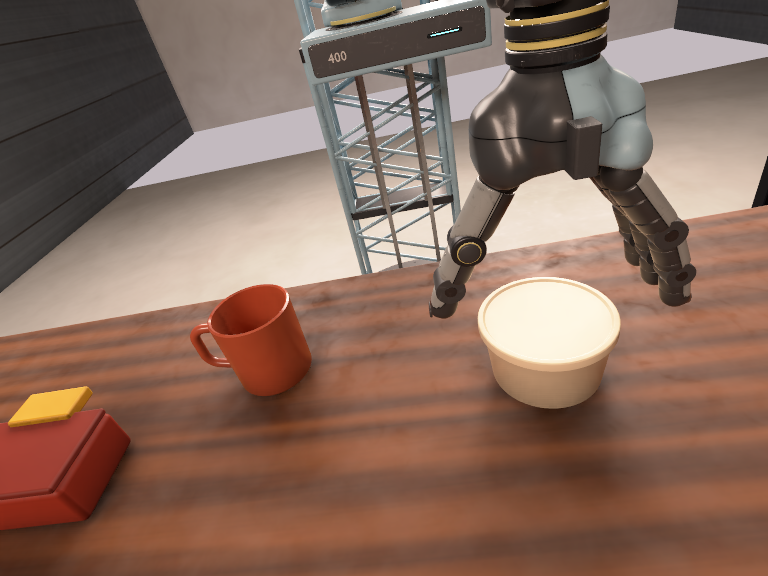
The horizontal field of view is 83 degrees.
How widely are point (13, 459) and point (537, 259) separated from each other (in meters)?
0.63

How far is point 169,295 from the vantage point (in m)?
2.37

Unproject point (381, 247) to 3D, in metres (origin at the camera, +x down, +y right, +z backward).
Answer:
(-0.218, -0.013, -2.332)

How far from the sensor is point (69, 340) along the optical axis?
0.67 metres

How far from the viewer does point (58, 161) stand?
350.2 cm

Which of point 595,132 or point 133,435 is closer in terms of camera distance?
point 595,132

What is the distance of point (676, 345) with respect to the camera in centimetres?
43.3

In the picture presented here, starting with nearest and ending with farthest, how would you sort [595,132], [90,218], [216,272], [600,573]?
1. [595,132]
2. [600,573]
3. [216,272]
4. [90,218]

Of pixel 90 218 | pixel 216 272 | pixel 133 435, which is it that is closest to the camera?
pixel 133 435

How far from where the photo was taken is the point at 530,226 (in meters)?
2.20

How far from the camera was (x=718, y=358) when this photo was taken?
41.1 centimetres

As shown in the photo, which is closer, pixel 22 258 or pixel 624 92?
pixel 624 92

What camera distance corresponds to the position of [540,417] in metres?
0.40

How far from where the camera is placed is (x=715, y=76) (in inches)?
136.92

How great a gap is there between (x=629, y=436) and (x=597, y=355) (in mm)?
78

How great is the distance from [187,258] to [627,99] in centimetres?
279.9

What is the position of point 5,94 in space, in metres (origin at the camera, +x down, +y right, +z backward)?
(-1.399, -2.736, -3.132)

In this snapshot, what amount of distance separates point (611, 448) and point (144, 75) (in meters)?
5.94

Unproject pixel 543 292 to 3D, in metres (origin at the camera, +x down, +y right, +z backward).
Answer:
(0.004, 0.160, -0.433)

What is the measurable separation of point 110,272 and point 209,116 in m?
3.75

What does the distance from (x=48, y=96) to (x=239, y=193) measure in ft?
5.71

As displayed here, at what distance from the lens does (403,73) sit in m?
1.04

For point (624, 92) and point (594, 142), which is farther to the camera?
point (624, 92)
